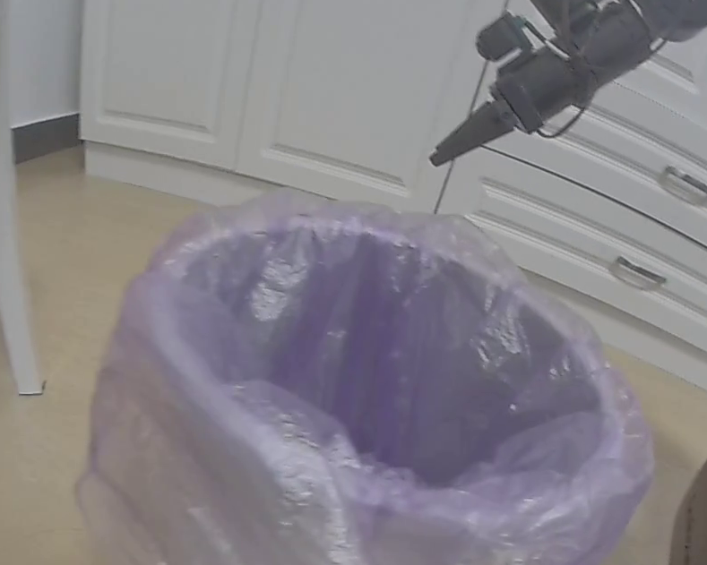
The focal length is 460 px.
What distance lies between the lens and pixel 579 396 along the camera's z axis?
0.723ft

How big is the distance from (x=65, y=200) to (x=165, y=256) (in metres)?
0.827

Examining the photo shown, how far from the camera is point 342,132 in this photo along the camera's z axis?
85.4 centimetres

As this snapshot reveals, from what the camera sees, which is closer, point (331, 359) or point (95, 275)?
point (331, 359)

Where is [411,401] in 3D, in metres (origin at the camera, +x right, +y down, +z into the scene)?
(0.042, 0.082, 0.319)

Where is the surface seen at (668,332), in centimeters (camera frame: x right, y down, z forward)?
(61.5, 6.8, 82.6)

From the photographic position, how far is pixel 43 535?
27.6cm

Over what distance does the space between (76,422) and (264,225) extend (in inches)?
11.54

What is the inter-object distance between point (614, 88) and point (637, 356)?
0.504 m

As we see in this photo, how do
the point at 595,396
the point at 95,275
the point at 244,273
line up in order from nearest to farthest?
the point at 595,396, the point at 244,273, the point at 95,275

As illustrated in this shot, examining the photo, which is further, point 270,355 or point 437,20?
point 437,20

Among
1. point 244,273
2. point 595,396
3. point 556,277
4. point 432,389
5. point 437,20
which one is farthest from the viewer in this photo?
point 556,277

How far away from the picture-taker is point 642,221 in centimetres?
78.0

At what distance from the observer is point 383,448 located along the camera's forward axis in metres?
0.326

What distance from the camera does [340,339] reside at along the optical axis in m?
0.325

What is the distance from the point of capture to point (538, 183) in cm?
81.0

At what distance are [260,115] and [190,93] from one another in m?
0.153

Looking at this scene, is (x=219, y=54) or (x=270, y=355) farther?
(x=219, y=54)

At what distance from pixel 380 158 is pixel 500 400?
658 millimetres

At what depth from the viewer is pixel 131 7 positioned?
2.715 ft

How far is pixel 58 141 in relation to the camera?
44.11 inches

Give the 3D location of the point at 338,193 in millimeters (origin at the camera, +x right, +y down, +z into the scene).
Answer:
(-27, -168, 893)

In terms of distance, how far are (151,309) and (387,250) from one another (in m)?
0.180
